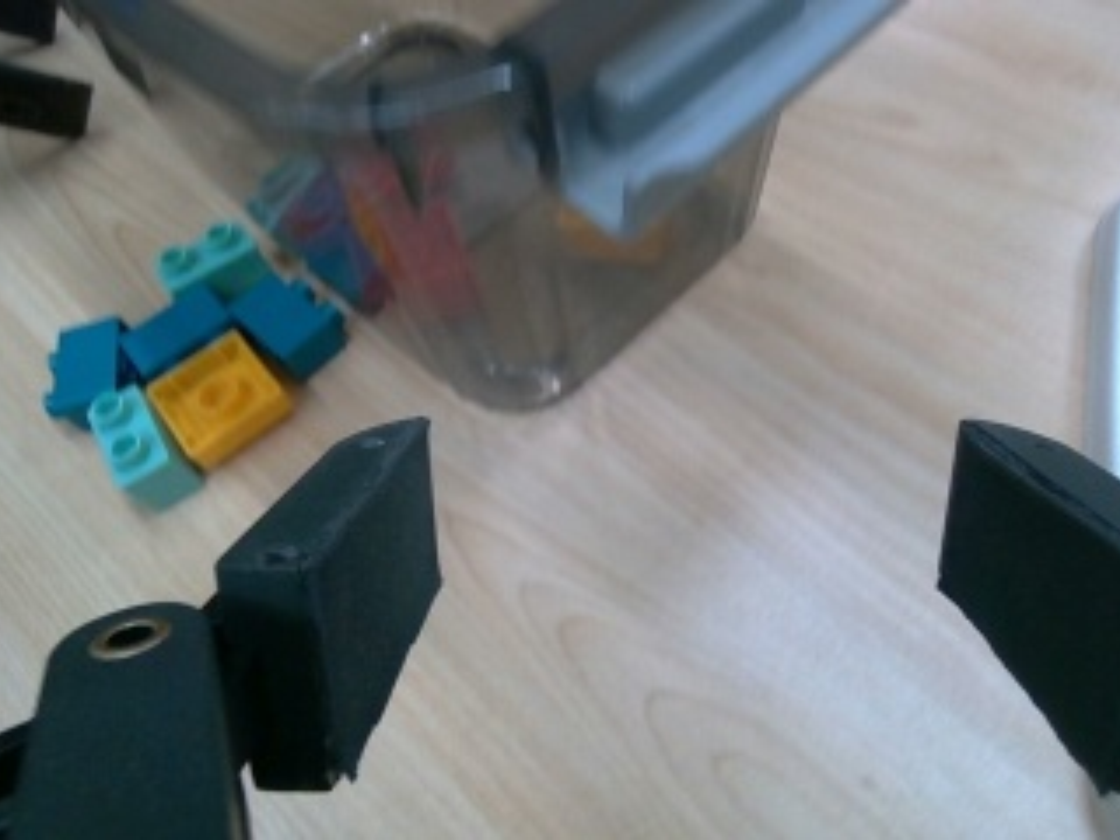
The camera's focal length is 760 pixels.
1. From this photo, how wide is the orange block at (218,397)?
Roughly 3.1 cm.
